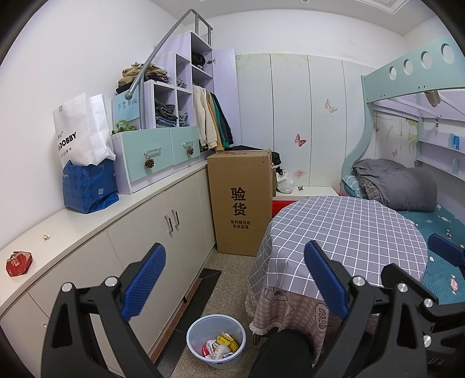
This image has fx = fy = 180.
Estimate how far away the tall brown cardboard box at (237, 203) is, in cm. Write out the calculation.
Real size ≈ 45.6 cm
Edges: (211, 205), (271, 202)
Apparent size = √((271 − 211)² + (205 − 202)²) = 60 px
Distance = focal length × real size / apparent size = 180 × 45.6 / 60 = 136.8 cm
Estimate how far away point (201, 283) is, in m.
1.190
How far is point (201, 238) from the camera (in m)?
1.269
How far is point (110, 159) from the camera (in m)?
0.620
